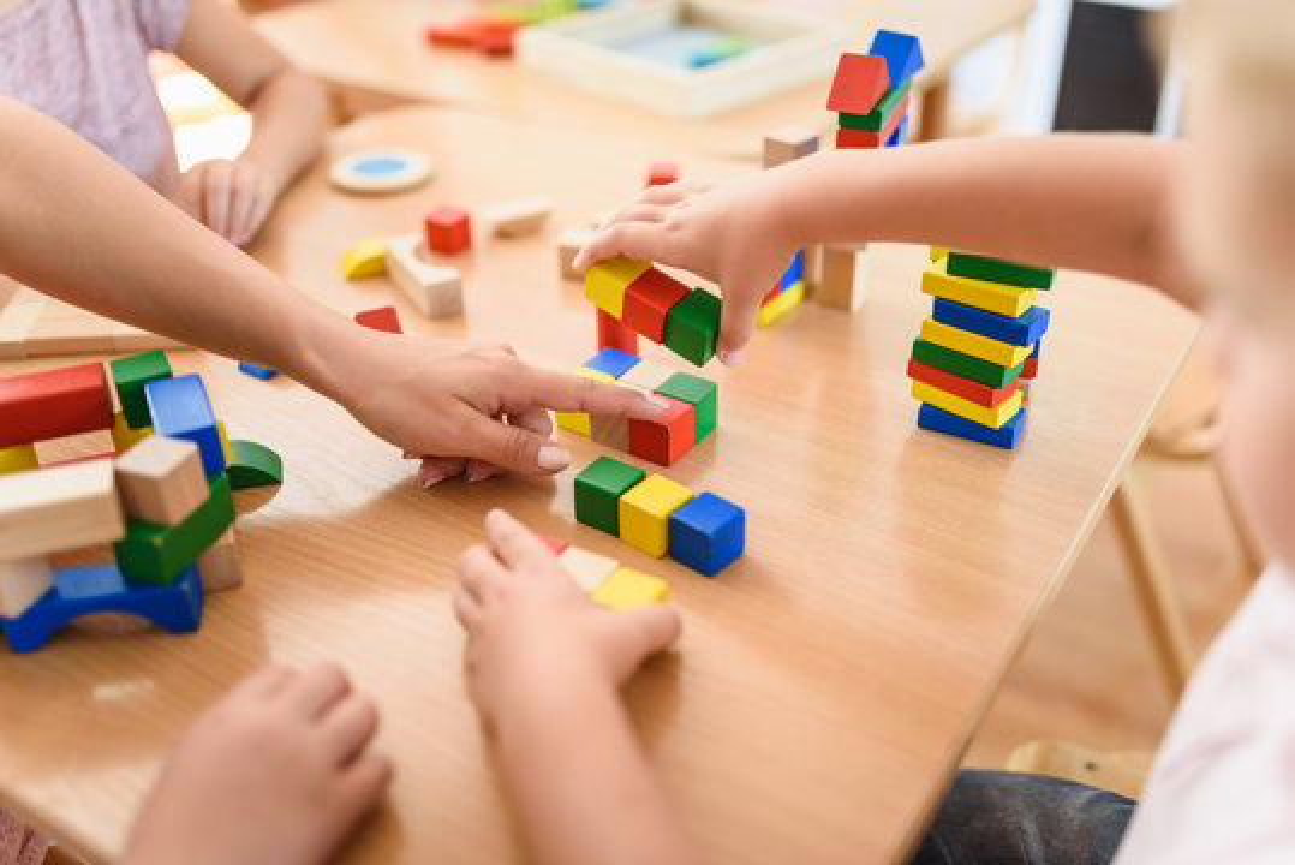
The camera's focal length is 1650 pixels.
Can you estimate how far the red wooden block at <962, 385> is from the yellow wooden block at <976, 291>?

51 mm

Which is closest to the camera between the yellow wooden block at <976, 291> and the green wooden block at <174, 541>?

the green wooden block

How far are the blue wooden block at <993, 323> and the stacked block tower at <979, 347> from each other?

15 mm

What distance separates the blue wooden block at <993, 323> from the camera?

896 mm

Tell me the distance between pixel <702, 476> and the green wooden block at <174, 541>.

278 mm

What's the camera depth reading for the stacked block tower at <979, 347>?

901 mm

